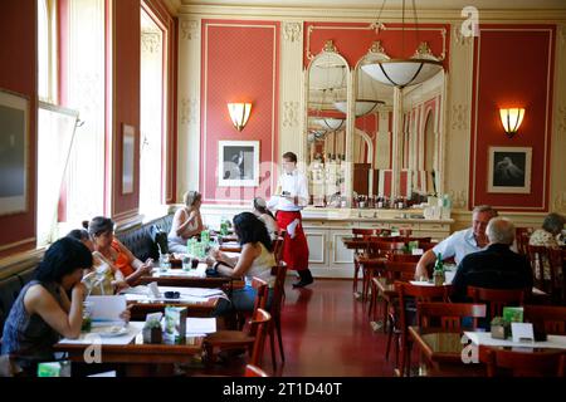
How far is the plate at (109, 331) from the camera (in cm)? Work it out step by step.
Edges: (91, 332), (128, 328)
Real size ≈ 20.8 cm
Size in the image = √((128 - 91)² + (332 - 328)²) = 37 px
Focal length ≈ 710 px
Distance from the camera = focal length · real size / size in the image = 710 · 20.8 / 37 = 399.1 cm
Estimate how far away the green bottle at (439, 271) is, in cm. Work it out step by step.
Edges: (438, 253), (439, 285)
Real size ≈ 27.2 cm
Size in the image = √((439 - 438)² + (285 - 253)²) = 32 px
Distance from the camera = focal length · real size / size in the image = 710 · 27.2 / 32 = 603.5 cm
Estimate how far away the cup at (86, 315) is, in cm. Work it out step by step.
Edges: (85, 302), (82, 332)
Real size ≈ 17.5 cm
Size in the image = √((85 - 82)² + (332 - 302)²) = 30 px
Distance from the camera = focal length · real size / size in the image = 710 · 17.5 / 30 = 414.2 cm
